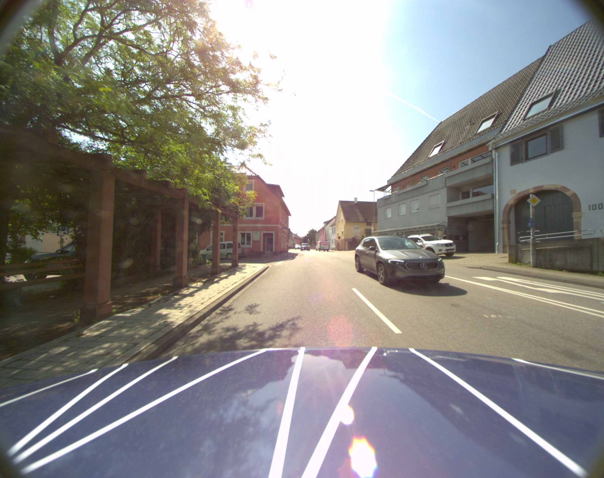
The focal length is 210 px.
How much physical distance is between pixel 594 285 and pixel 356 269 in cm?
777

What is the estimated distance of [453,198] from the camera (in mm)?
18615

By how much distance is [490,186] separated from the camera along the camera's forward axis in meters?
16.7

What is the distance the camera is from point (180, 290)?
6596mm

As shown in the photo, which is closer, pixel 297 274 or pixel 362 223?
pixel 297 274

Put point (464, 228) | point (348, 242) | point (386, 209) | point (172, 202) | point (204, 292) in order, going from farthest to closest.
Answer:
1. point (348, 242)
2. point (386, 209)
3. point (464, 228)
4. point (204, 292)
5. point (172, 202)

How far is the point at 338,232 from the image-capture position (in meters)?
45.8

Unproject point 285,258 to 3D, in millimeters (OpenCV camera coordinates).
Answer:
(-1636, 1571, 19163)

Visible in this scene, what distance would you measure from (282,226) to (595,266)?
72.4 feet

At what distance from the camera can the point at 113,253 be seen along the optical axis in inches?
286

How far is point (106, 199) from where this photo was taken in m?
5.55

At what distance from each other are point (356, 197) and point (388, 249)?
36.5 meters

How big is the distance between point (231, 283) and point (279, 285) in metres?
1.74

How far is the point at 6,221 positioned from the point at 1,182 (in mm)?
1528

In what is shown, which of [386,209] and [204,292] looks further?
[386,209]

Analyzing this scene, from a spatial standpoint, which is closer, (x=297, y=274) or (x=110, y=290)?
(x=110, y=290)

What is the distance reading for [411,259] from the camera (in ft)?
22.2

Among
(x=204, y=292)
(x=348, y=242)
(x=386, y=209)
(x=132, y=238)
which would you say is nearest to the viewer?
(x=204, y=292)

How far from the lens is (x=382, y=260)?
7.04 metres

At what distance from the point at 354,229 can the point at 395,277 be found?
113 feet

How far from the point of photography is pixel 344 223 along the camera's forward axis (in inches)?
1609

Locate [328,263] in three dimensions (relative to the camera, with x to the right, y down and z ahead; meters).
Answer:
(1.73, 1.51, 14.38)

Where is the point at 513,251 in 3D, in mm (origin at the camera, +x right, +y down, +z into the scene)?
(10377, 507, 10446)
